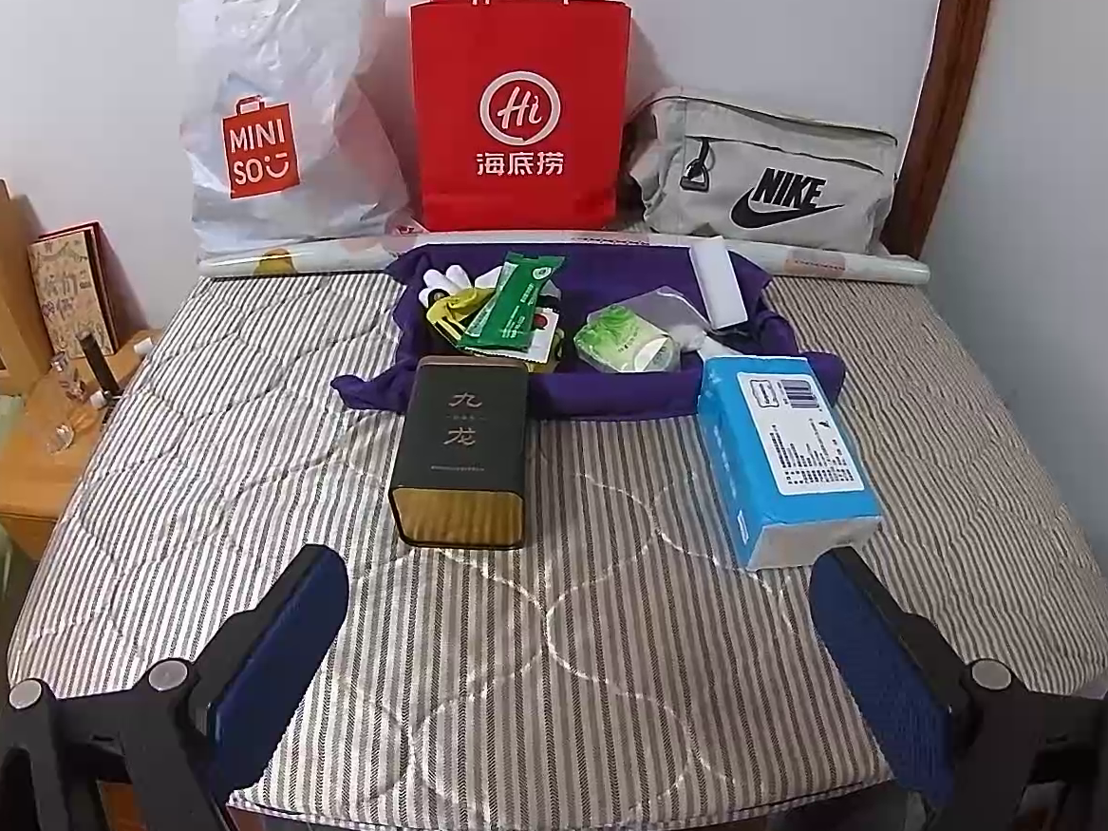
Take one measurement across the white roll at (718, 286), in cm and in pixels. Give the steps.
Actual span ~ 8.1 cm
Opposite edges: (707, 239), (729, 327)
Span in pixels = sqrt((729 - 707)**2 + (327 - 239)**2) = 91 px
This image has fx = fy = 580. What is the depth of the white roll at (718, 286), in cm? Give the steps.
Distance from the camera = focal length * actual span / span in pixels = 580 * 8.1 / 91 = 51.6 cm
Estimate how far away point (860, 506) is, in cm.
33.8
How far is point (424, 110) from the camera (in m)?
0.561
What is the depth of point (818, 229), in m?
0.646
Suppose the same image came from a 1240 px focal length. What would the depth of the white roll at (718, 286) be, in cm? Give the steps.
Distance from the camera = focal length * actual span / span in pixels = 1240 * 8.1 / 91 = 110.4 cm
